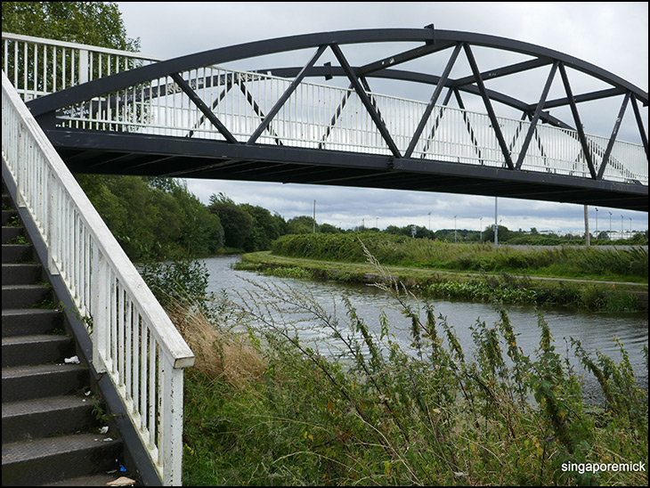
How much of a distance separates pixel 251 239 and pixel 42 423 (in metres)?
51.9

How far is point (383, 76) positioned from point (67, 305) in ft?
47.6

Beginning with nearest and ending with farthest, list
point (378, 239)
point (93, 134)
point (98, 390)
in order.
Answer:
point (98, 390) → point (93, 134) → point (378, 239)

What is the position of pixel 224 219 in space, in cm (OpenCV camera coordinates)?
(-961, -235, 5303)

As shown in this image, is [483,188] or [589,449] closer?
[589,449]

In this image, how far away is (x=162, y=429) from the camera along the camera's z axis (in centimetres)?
338

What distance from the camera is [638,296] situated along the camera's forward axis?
1903 cm

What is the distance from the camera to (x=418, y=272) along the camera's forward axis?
26.0 meters

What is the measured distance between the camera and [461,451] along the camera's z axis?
3.75 m

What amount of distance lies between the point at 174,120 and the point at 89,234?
19.3 feet

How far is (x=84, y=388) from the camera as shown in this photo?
433 cm

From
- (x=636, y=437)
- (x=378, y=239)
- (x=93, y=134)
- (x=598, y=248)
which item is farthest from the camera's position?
(x=378, y=239)

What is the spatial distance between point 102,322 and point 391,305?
2.40 meters

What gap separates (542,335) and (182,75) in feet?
24.4

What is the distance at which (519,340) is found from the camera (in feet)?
42.9

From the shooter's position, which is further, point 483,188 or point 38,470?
point 483,188

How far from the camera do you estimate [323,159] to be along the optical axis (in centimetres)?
1125

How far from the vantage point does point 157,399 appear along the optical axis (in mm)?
5402

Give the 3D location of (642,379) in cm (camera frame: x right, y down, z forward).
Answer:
(583, 249, 1015)

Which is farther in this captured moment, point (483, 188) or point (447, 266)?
point (447, 266)

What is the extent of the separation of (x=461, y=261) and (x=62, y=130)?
921 inches

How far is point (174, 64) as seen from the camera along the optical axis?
9312 millimetres

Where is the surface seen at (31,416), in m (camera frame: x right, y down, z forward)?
(-2.06, 1.21, 3.87)
